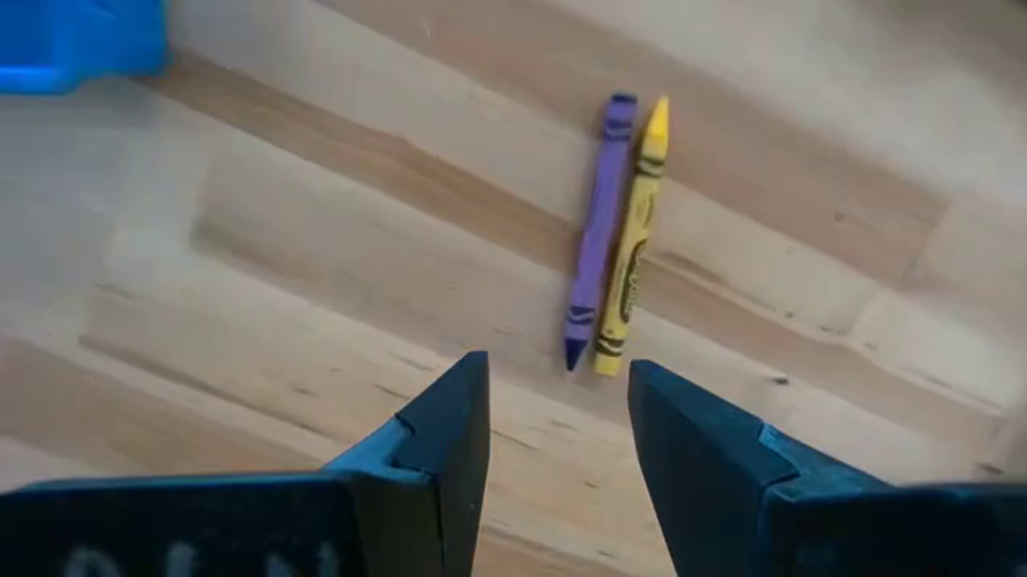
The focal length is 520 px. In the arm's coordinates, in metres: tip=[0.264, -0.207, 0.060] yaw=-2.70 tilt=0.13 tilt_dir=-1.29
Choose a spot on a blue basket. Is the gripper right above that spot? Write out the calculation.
Blue basket: pixel (73, 40)
Going straight down, the gripper lands at: (549, 293)
Offset right in the picture ≈ -0.101 m
Offset up in the picture ≈ 0.068 m
Picture right, in the arm's axes = (cos(yaw), sin(yaw)) = (cos(-2.70), sin(-2.70)) = (-0.904, -0.427)
Picture up, in the arm's axes = (-sin(yaw), cos(yaw)) = (0.427, -0.904)
Move = offset right × picture right + offset up × picture up = -0.101 × (-0.904, -0.427) + 0.068 × (0.427, -0.904) = (0.120, -0.018) m
New position = tip + move = (0.264, -0.207) + (0.120, -0.018) = (0.384, -0.225) m
Distance to move = √(0.120² + (-0.018)²) = 0.121 m
Lined up (within 0.02 m)? 0.121 ≥ 0.02, so no
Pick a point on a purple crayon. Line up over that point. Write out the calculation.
Purple crayon: pixel (586, 294)
Going straight down, the gripper lands at: (549, 293)
Offset right in the picture ≈ 0.013 m
Offset up in the picture ≈ 0.001 m
Picture right, in the arm's axes = (cos(yaw), sin(yaw)) = (cos(-2.70), sin(-2.70)) = (-0.904, -0.427)
Picture up, in the arm's axes = (-sin(yaw), cos(yaw)) = (0.427, -0.904)
Move = offset right × picture right + offset up × picture up = 0.013 × (-0.904, -0.427) + 0.001 × (0.427, -0.904) = (-0.011, -0.006) m
New position = tip + move = (0.264, -0.207) + (-0.011, -0.006) = (0.253, -0.213) m
Distance to move = √((-0.011)² + (-0.006)²) = 0.013 m
Lined up before the move (within 0.02 m)? 0.013 < 0.02, so yes
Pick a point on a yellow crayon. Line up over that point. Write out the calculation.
Yellow crayon: pixel (621, 294)
Going straight down, the gripper lands at: (549, 293)
Offset right in the picture ≈ 0.024 m
Offset up in the picture ≈ 0.001 m
Picture right, in the arm's axes = (cos(yaw), sin(yaw)) = (cos(-2.70), sin(-2.70)) = (-0.904, -0.427)
Picture up, in the arm's axes = (-sin(yaw), cos(yaw)) = (0.427, -0.904)
Move = offset right × picture right + offset up × picture up = 0.024 × (-0.904, -0.427) + 0.001 × (0.427, -0.904) = (-0.021, -0.011) m
New position = tip + move = (0.264, -0.207) + (-0.021, -0.011) = (0.243, -0.218) m
Distance to move = √((-0.021)² + (-0.011)²) = 0.024 m
Lined up before the move (within 0.02 m)? 0.024 ≥ 0.02, so no
